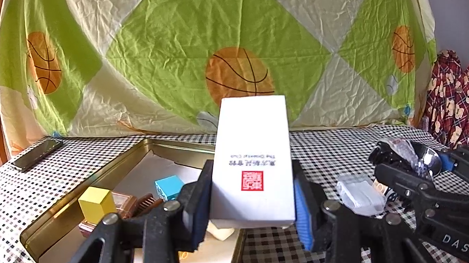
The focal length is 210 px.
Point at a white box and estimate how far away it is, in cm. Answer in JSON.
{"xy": [253, 188], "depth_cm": 9.6}
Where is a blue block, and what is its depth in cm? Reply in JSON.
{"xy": [168, 186], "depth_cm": 23.2}
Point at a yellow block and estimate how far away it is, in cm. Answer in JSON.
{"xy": [95, 202], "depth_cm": 13.8}
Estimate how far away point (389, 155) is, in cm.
14.4
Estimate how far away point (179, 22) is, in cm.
38.9
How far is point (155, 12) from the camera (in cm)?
37.0
